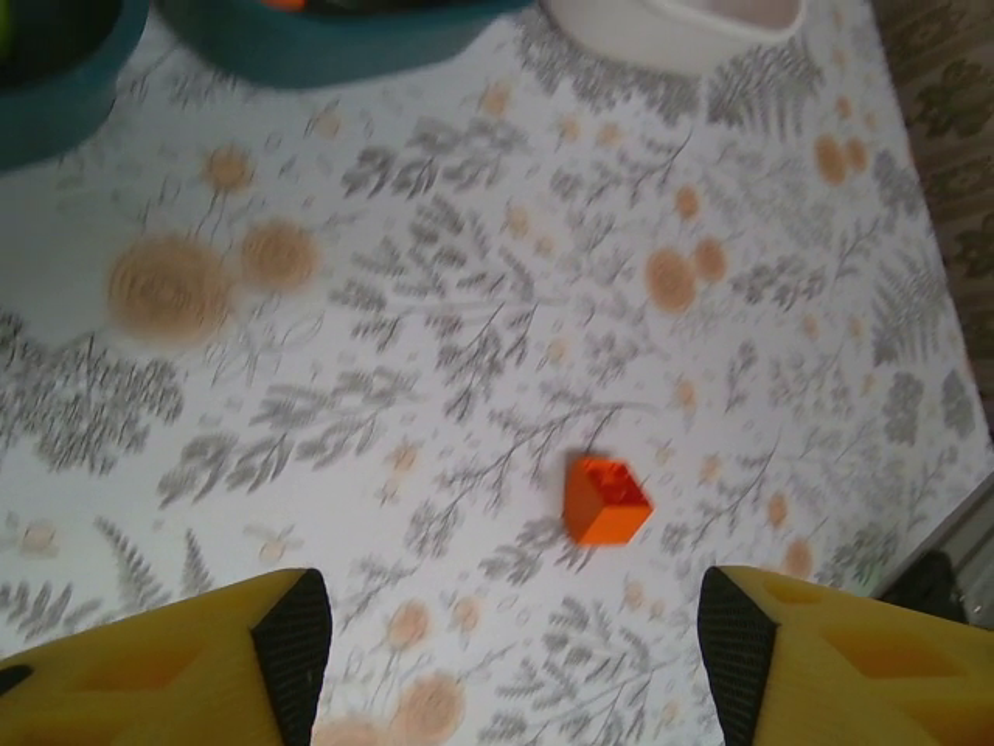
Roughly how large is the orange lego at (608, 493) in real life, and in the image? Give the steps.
Actual size: about 4.0 cm
Edge pixels: (608, 460), (608, 544)
Apparent size = 544 - 460 = 84 px
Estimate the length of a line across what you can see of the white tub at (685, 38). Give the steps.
Actual size: about 12.1 cm
Edge pixels: (572, 37), (789, 37)
Apparent size = 789 - 572 = 217 px
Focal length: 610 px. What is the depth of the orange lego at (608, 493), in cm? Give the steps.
Depth = focal length * actual size / apparent size = 610 * 4.0 / 84 = 29.0 cm
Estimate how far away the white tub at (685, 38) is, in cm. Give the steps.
Depth = focal length * actual size / apparent size = 610 * 12.1 / 217 = 34.0 cm
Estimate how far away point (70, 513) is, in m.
0.199
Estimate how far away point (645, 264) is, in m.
0.348
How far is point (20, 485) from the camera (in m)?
0.194
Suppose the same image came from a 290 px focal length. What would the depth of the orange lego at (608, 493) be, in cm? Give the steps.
Depth = focal length * actual size / apparent size = 290 * 4.0 / 84 = 13.8 cm
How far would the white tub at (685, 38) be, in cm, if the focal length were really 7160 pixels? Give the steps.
Depth = focal length * actual size / apparent size = 7160 * 12.1 / 217 = 399.2 cm
